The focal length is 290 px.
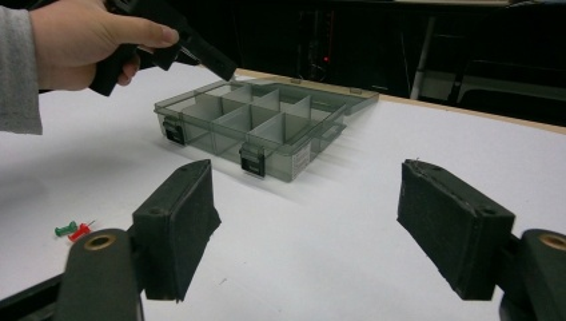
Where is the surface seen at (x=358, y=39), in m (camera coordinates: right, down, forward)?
(0.450, -0.715, 1.717)

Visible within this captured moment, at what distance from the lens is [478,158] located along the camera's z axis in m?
0.313

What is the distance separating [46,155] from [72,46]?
0.161 m

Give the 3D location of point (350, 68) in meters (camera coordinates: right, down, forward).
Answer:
(0.428, -0.574, 1.827)

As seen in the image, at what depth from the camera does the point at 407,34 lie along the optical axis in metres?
1.543

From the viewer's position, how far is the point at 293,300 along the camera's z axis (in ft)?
0.576

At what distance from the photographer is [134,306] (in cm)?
4.6

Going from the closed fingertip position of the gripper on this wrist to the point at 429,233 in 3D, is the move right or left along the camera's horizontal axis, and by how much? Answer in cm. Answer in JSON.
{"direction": "right", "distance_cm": 3.5}

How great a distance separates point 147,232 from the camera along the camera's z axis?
65 mm

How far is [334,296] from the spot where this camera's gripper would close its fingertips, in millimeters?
103

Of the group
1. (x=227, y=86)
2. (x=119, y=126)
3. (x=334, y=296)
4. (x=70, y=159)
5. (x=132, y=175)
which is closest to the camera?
(x=334, y=296)

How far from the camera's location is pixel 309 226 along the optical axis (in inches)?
8.99

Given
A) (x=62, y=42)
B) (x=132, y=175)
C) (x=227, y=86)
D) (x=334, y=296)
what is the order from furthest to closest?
(x=227, y=86) → (x=132, y=175) → (x=62, y=42) → (x=334, y=296)

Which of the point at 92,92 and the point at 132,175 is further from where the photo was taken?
the point at 92,92

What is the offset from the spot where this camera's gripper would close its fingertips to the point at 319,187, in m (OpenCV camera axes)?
(0.026, 0.019, 0.158)

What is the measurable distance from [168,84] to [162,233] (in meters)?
0.537

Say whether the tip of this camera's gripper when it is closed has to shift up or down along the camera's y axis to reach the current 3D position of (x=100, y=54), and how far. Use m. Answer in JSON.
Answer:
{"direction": "up", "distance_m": 0.095}

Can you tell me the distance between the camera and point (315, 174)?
0.289m

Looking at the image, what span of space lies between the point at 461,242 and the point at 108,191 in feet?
0.930

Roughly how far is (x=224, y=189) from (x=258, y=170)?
3.6 cm

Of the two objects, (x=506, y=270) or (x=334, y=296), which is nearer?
(x=506, y=270)

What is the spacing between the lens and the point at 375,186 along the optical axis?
10.68 inches

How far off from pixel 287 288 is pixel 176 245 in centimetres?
13.2

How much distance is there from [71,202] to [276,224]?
0.184m

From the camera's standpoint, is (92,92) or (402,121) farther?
(92,92)

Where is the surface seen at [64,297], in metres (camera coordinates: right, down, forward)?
(-0.036, 0.023, 0.048)

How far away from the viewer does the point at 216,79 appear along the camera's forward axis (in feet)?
1.873
